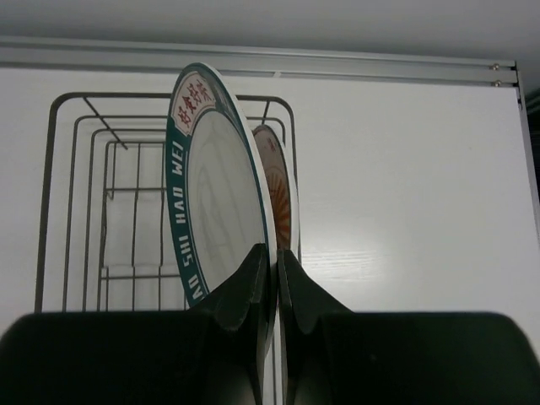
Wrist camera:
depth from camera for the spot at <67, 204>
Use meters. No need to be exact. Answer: about 0.42 meters
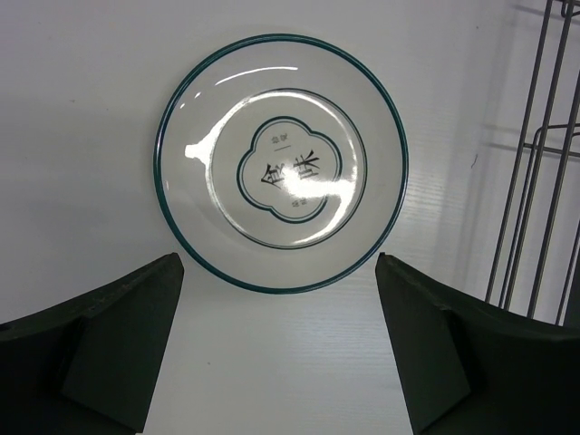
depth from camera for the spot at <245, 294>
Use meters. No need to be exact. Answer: about 0.27 meters
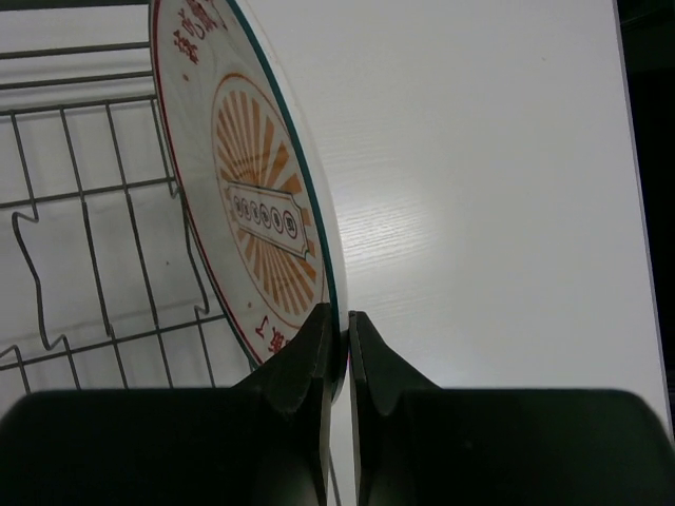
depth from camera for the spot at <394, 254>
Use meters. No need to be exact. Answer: about 0.37 meters
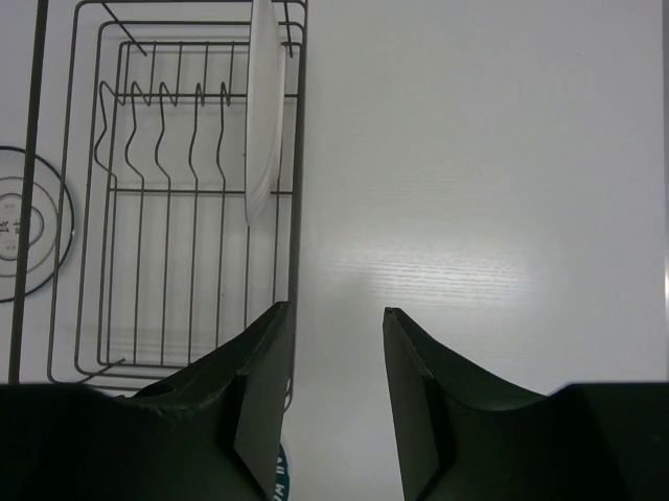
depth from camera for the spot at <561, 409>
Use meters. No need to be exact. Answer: about 0.04 meters
